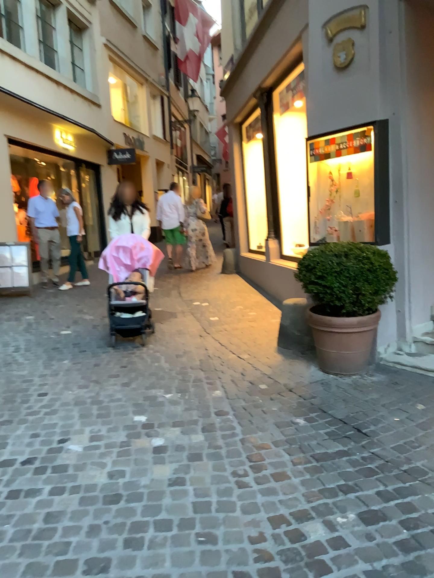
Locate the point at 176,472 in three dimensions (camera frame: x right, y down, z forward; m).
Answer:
(-0.20, 0.96, 2.44)

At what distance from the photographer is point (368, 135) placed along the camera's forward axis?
12.8ft

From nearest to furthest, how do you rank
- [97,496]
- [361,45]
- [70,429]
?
[97,496] → [70,429] → [361,45]

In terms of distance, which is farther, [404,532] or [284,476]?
[284,476]

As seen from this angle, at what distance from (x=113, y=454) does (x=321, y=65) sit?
357cm

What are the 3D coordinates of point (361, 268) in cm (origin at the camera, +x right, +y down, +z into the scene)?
(105, -10, 346)

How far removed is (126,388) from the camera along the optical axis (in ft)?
12.0

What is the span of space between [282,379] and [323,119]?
2288 millimetres

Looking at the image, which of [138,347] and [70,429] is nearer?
[70,429]

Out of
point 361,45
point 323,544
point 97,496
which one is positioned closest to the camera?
point 323,544

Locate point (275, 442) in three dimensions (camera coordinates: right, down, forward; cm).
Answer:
(34, 91, 273)

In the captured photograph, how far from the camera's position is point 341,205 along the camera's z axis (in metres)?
4.28

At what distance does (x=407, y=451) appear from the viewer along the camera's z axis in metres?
2.56

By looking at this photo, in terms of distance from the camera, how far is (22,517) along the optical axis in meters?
2.13

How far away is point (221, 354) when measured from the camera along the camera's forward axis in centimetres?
442

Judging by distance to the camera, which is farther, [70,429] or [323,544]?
[70,429]

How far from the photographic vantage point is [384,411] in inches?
121

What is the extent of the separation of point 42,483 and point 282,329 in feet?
9.03

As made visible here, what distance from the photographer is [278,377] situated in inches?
149

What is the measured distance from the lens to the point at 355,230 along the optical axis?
4195 mm

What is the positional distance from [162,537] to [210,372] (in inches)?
80.1

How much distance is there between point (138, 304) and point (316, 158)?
223cm

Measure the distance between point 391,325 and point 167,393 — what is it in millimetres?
1939
